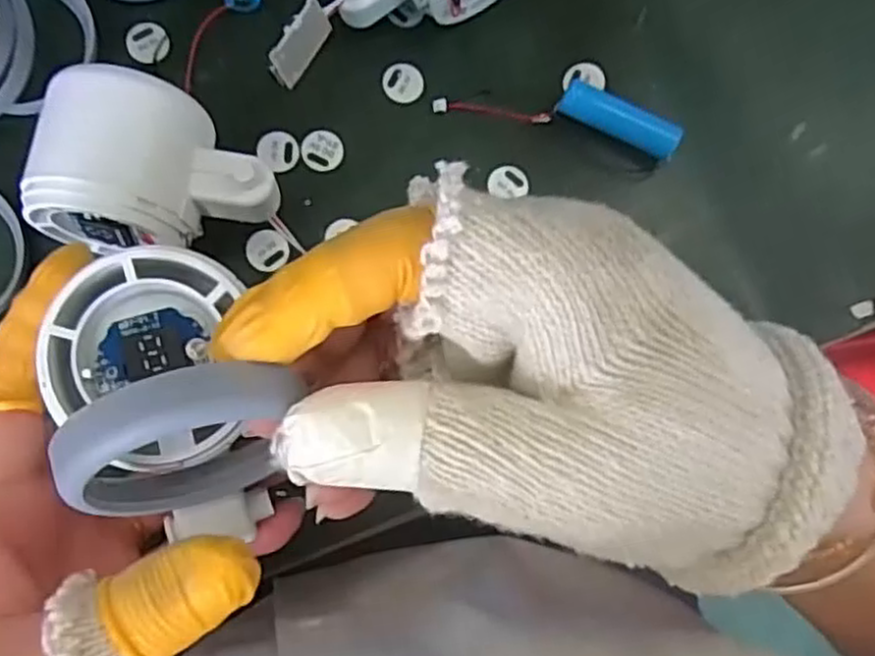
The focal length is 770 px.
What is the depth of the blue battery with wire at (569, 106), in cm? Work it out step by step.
Edges: (435, 99), (675, 152)
Real size ≈ 10.0 cm
Size in pixels = √((675 − 435)² + (152 − 99)²) = 246 px
Distance from the camera = focal length × real size ÷ size in pixels = 770 × 10.0 ÷ 246 = 31.3 cm
